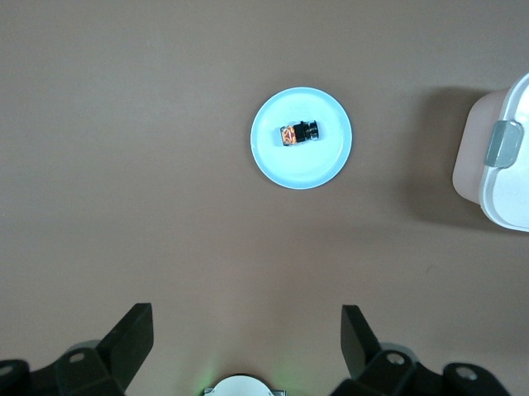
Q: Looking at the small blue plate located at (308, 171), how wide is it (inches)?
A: approximately 7.4 in
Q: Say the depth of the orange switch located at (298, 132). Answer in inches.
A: approximately 22.7 in
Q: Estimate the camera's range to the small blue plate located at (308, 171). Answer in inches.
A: approximately 24.2 in
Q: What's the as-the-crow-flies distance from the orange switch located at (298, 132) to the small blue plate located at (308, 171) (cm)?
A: approximately 7.9 cm
